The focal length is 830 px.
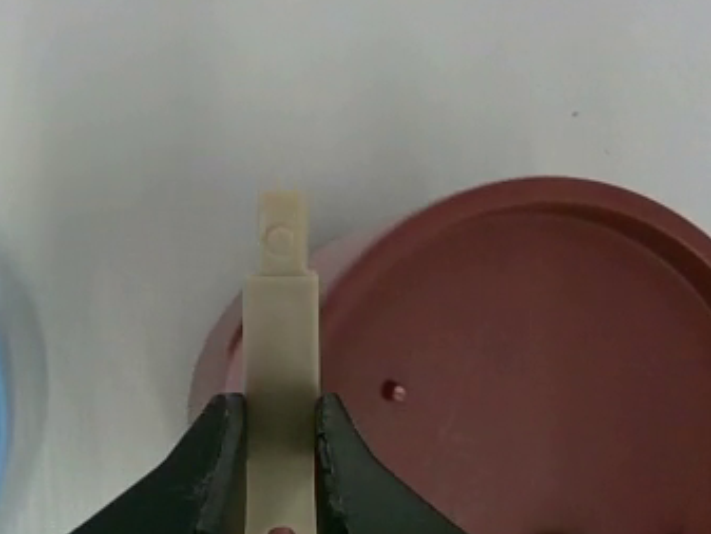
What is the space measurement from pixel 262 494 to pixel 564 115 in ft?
0.968

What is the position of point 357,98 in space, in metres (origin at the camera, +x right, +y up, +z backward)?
(0.000, 0.073, -0.364)

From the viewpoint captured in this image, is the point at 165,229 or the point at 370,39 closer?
the point at 165,229

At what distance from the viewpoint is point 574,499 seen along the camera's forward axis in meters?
0.208

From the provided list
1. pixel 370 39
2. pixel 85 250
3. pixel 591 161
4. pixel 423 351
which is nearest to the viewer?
pixel 423 351

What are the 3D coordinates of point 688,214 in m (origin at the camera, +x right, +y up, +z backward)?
(0.159, 0.025, -0.414)

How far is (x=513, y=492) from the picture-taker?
0.203m

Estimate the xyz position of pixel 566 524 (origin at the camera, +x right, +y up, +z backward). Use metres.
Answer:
(0.052, -0.064, -0.207)

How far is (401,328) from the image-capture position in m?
0.196

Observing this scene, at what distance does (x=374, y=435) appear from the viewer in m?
0.193

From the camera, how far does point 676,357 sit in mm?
220

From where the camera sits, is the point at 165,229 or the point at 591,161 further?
the point at 591,161

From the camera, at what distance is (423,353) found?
0.197 meters

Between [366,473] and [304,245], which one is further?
[304,245]

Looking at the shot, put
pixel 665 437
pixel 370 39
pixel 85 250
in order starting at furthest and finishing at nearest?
pixel 370 39, pixel 85 250, pixel 665 437

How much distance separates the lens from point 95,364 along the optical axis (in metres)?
0.321

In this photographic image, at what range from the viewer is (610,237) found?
8.47 inches

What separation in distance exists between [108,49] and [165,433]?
158 millimetres

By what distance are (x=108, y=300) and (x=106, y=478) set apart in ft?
0.234

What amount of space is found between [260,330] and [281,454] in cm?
2.3

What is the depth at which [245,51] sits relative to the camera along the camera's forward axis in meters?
0.349

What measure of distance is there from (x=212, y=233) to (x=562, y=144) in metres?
0.169

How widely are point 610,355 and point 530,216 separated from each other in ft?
0.135
